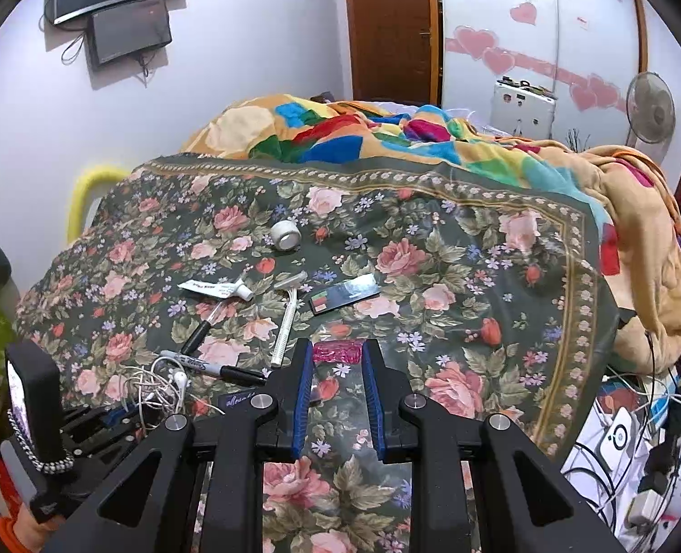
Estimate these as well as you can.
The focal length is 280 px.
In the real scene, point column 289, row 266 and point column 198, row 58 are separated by 58.2 inches, point to point.
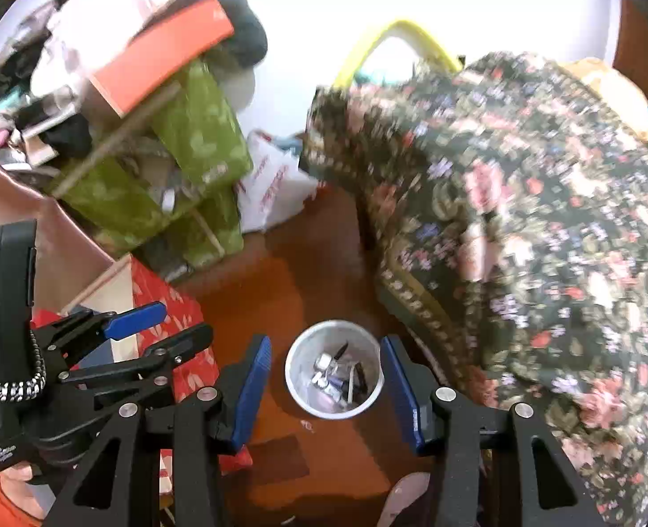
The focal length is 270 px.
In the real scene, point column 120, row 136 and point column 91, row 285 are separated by 16.0 inches, point to point.
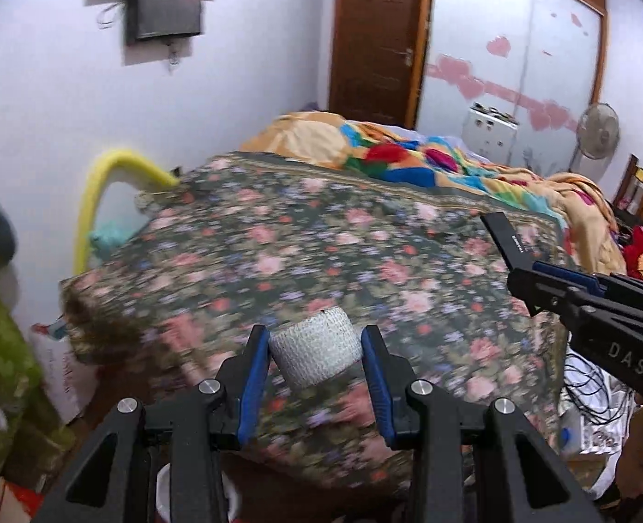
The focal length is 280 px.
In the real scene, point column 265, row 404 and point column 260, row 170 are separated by 22.6 inches, point to point.
